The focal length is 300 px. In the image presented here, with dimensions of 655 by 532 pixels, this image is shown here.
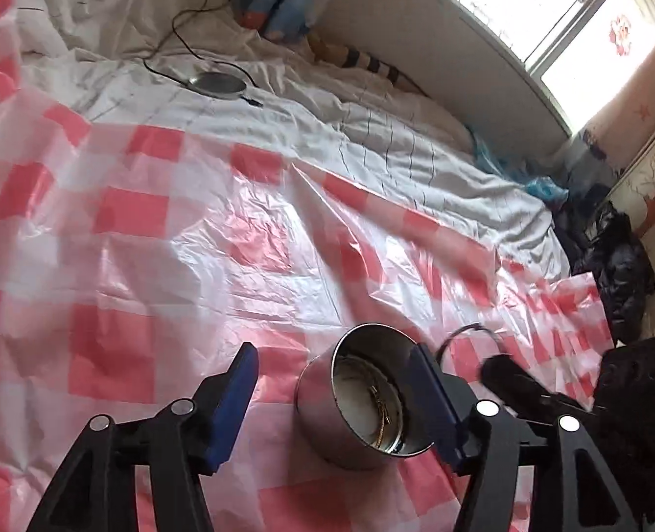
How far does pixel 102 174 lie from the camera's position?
0.197 meters

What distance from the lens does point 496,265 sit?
485 mm

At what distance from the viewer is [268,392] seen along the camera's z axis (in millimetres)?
181

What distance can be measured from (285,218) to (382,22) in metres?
0.840

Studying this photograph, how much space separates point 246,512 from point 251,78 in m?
0.608

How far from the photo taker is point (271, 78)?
511 mm

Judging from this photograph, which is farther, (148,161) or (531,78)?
(531,78)

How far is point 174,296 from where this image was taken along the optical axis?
176 mm

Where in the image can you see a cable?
[250,101]

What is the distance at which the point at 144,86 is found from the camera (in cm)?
32.2

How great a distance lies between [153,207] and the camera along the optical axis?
205 mm

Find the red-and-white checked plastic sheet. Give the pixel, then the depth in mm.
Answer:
[138, 257], 173 mm

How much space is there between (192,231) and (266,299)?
3.03 inches

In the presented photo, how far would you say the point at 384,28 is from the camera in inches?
28.05

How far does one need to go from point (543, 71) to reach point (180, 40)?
132.9 cm

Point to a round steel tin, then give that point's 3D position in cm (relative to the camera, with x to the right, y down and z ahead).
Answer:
[319, 408], at (-0.5, 8.4, 16.4)

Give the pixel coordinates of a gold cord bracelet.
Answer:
(382, 414)

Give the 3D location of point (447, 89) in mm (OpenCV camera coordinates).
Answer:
(416, -618, 863)

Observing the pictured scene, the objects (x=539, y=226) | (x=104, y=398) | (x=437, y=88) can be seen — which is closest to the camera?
(x=104, y=398)

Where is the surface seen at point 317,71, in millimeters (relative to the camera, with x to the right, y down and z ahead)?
(-26, -479, 634)

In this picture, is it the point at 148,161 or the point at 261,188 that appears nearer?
the point at 148,161
